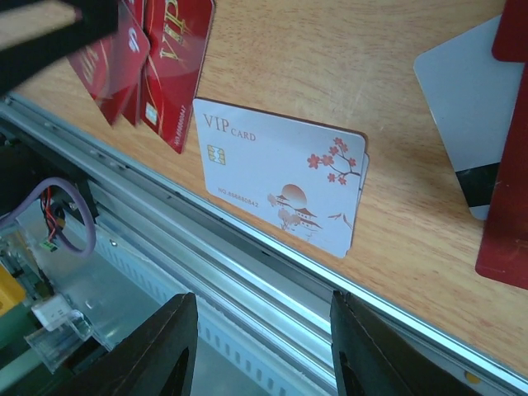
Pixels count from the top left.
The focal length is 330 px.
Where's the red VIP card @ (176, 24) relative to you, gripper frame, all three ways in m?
0.038 left, 0.078 up, 0.084 forward
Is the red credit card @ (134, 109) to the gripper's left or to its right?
left
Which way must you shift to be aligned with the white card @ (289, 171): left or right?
right
